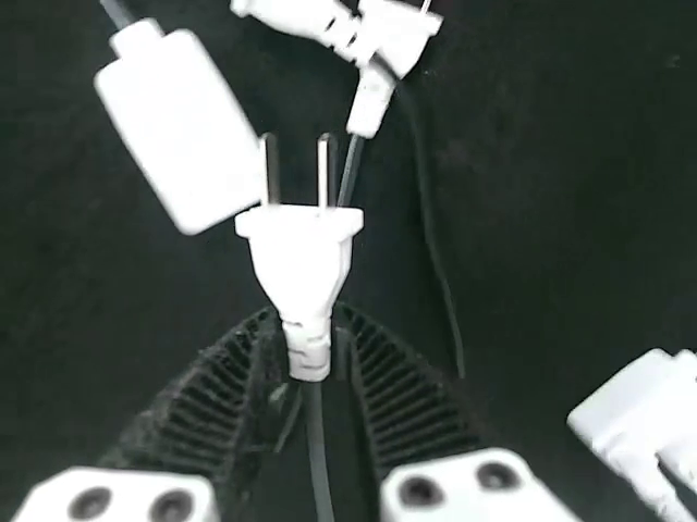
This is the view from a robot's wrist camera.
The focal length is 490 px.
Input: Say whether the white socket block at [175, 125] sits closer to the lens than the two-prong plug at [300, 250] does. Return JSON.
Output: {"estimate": false}
